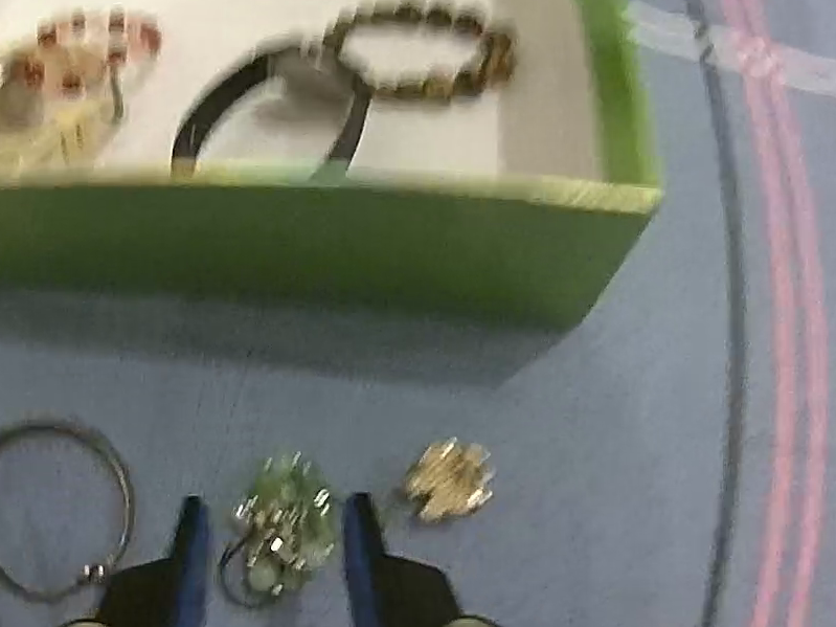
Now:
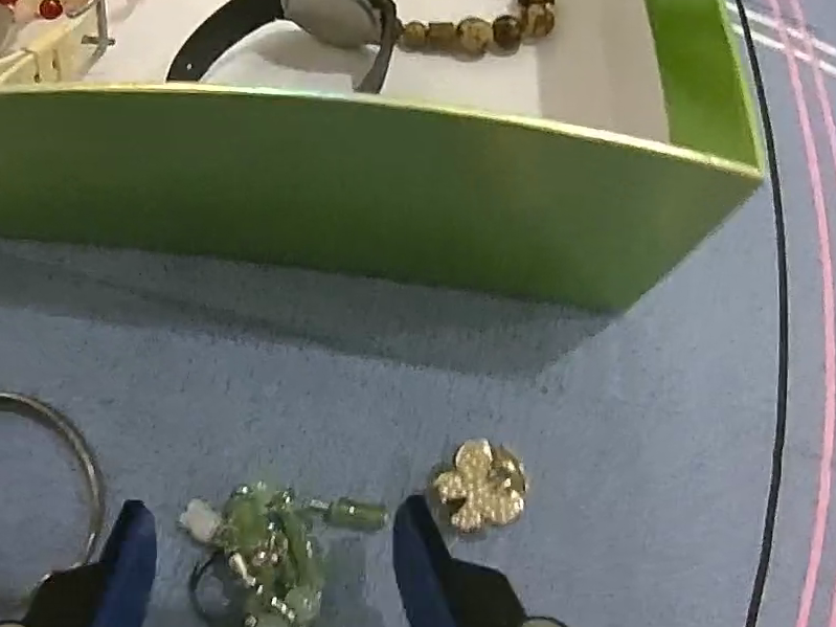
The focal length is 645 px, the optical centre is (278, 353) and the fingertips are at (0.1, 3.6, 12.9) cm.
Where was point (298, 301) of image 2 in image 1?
[292, 333]
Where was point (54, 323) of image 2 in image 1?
[88, 359]
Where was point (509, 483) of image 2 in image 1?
[474, 478]
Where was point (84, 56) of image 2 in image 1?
[102, 131]
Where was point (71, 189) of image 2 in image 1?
[97, 251]
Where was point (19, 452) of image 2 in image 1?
[62, 468]
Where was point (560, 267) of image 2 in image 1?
[511, 293]
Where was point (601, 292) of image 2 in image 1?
[551, 311]
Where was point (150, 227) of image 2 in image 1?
[163, 278]
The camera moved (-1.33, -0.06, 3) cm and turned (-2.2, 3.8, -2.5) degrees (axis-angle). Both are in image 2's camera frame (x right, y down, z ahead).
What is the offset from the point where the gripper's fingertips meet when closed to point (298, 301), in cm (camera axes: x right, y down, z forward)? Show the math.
Match in image 1: (292, 333)
Lens distortion: small
Without the rotation = (292, 333) rotated by (2.2, -3.8, 2.5) degrees = (251, 308)
Disparity in x = 251 - 298 = -47 px
Pixels from centre = 251 - 278 = -27 px
Depth = (focal length · move right - pixels from centre · move ahead) / disparity = (645 · (-1.33) - (-27) · 3) / (-47) = (-857.85 - (-81)) / (-47) = -776.85 / (-47) = 16.5 cm
Right of the camera = (x - centre x) · depth / focal length = (298 - 278) · 16.5 / 645 = 0.5 cm
Down from the camera = (y - centre y) · depth / focal length = (301 - 353) · 16.5 / 645 = -1.3 cm
Offset = (right, down, depth) - fingertips = (0.5, -1.3, 16.5) - (0.1, 3.6, 12.9) = (0.4, -4.9, 3.6) cm
Would the fingertips close on that exact spot? no
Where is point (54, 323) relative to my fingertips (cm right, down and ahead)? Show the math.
Match in image 1: (88, 359)
Lens distortion: too large to triangulate
Estimated depth ≈ 17.1 cm
Right of the camera ≈ -6.2 cm
Down from the camera ≈ -0.8 cm
Offset = (right, down, depth) - fingertips = (-6.2, -0.8, 17.1) - (0.1, 3.6, 12.9) = (-6.3, -4.4, 4.2) cm
Would the fingertips close on that exact spot? no
